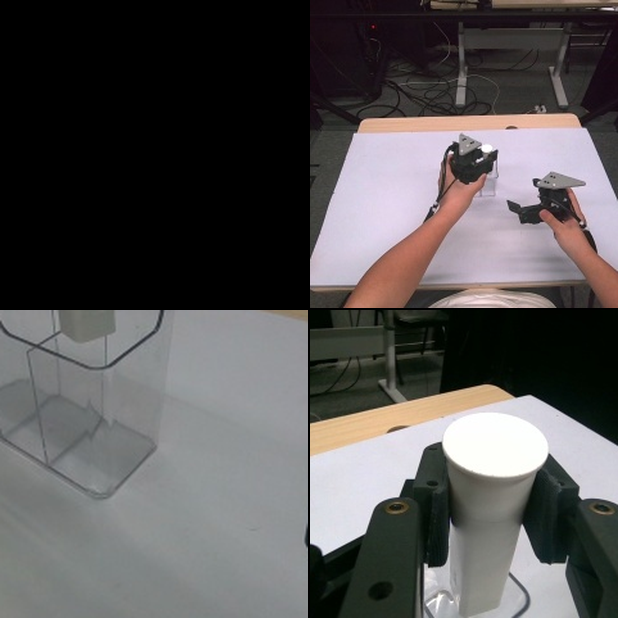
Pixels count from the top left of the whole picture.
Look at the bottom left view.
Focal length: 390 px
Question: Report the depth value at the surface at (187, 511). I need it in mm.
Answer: 214 mm

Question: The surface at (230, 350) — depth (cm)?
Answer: 32.7 cm

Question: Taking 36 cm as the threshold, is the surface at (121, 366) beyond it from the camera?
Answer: No

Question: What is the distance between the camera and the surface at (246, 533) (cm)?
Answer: 20.8 cm

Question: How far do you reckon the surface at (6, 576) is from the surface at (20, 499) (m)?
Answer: 0.046 m

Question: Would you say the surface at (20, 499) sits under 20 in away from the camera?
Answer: Yes

